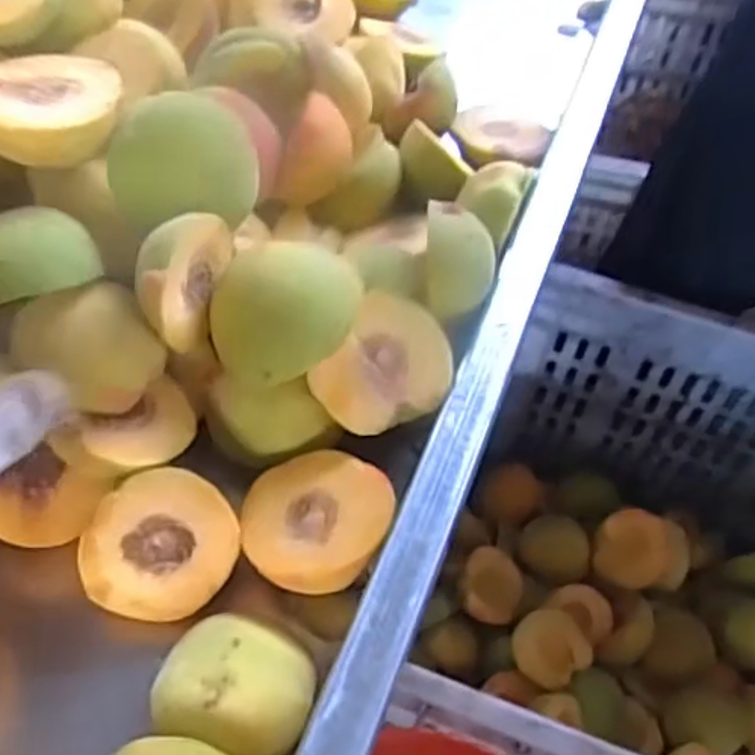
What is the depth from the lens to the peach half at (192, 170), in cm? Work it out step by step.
Opposite edges: (106, 161), (258, 161)
Real size across the line of sight ~ 6.5 cm
Size in pixels = 258 - 106 = 152 px
Focal length ~ 870 px
Depth = focal length * real size / size in pixels = 870 * 6.5 / 152 = 37.2 cm
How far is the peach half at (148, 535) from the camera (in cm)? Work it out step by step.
Opposite edges: (77, 544), (240, 544)
Real size across the line of sight ~ 7.0 cm
Size in pixels = 240 - 77 = 163 px
Depth = focal length * real size / size in pixels = 870 * 7.0 / 163 = 37.4 cm
